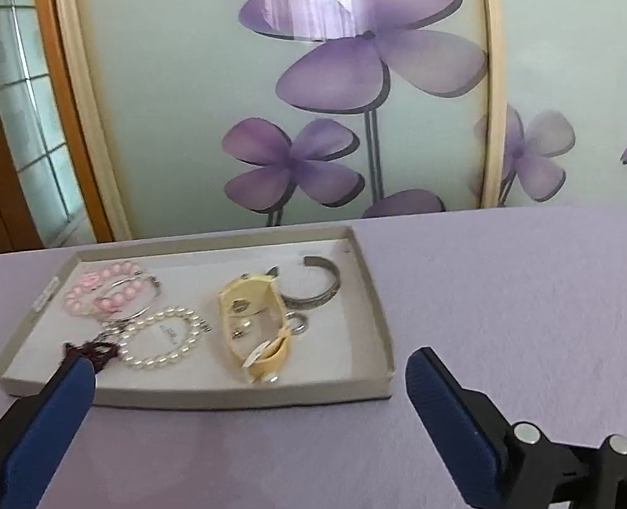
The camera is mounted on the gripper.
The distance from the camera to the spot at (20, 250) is 149.8 cm.
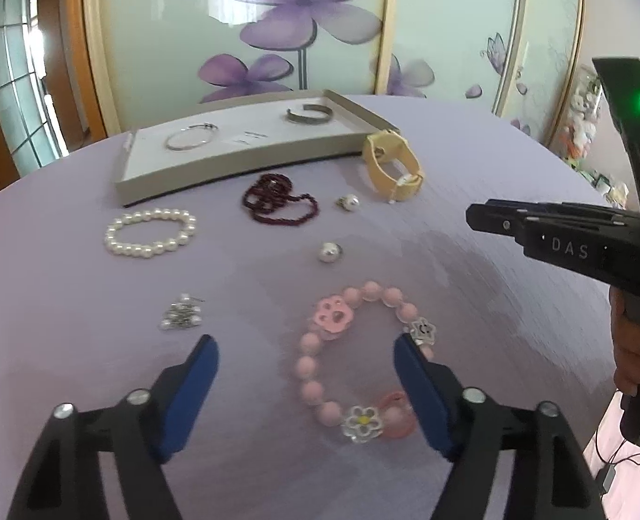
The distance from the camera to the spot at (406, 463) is 10.5 cm.
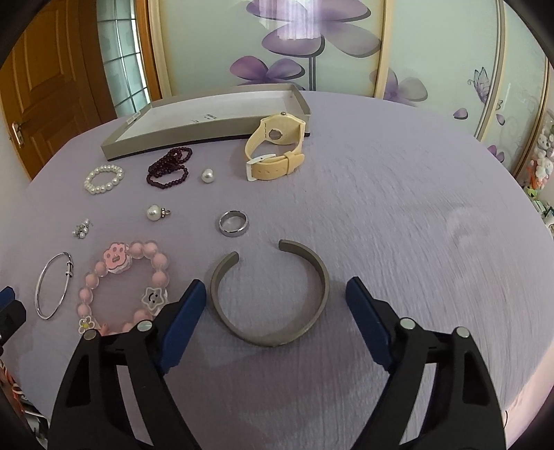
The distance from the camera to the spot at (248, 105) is 32.3 cm.
